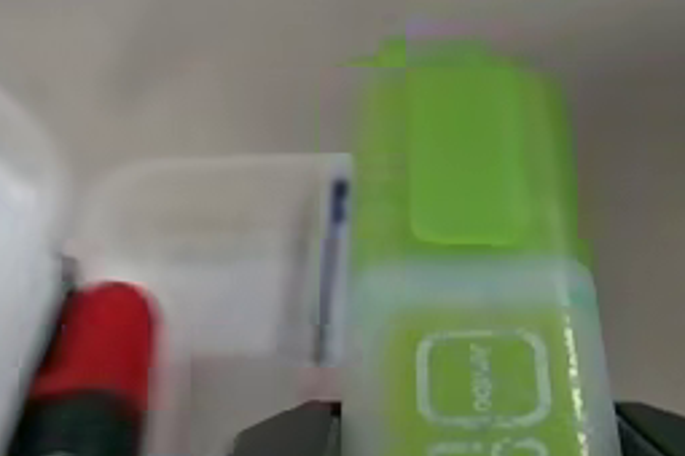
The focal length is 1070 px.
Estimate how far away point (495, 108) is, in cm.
11.1
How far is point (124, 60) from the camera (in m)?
0.239
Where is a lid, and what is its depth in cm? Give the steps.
Pixel: (463, 164)
Opposite edges: (354, 156), (566, 148)
Size in pixels = sqrt((566 - 354)**2 + (156 - 148)**2) = 212 px
True size ~ 2.2 cm
Distance = focal length * true size / size in pixels = 1070 * 2.2 / 212 = 11.1 cm
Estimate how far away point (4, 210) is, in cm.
18.2
